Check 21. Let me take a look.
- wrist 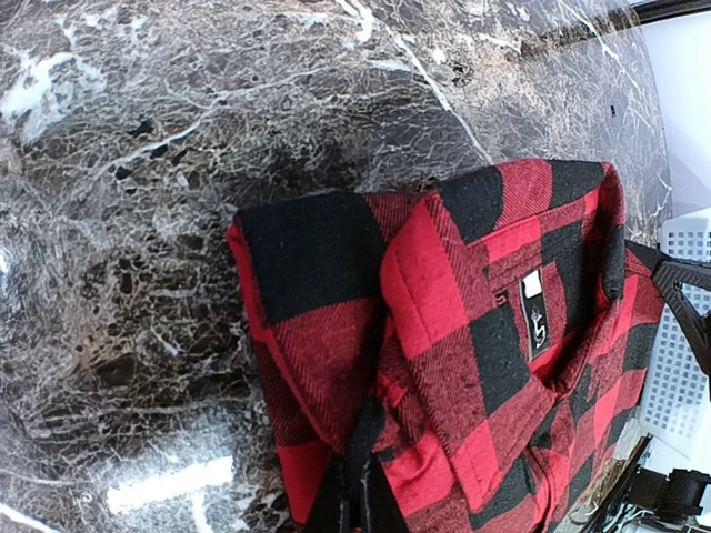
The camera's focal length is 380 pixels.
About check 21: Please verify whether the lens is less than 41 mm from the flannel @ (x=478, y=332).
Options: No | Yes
No

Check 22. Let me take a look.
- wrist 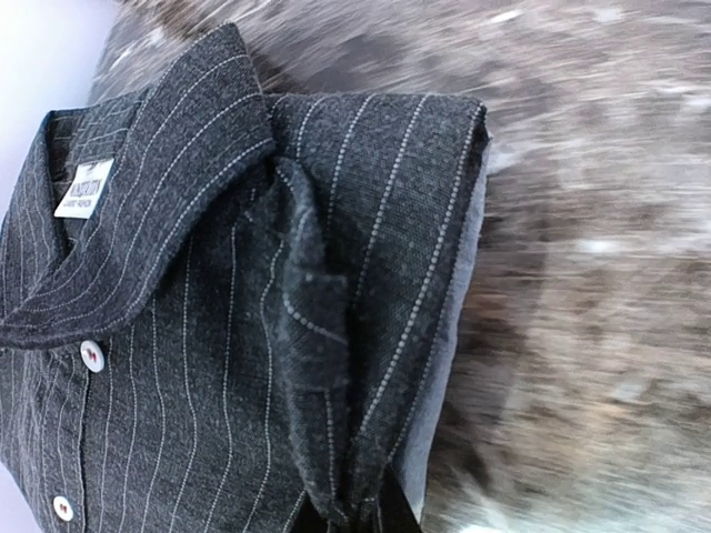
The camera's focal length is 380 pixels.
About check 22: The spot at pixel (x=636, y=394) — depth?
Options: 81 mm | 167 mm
81 mm

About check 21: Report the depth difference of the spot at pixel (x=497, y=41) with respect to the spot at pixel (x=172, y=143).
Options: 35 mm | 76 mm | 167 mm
76 mm

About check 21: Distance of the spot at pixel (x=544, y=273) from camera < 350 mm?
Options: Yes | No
Yes

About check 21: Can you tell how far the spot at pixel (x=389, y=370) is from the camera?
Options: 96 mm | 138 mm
96 mm

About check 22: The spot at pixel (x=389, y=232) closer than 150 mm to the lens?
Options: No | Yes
Yes

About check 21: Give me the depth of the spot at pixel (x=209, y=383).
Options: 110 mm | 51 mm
110 mm

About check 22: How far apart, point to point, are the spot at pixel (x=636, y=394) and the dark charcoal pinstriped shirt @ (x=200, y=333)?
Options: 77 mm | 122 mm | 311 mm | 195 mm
122 mm

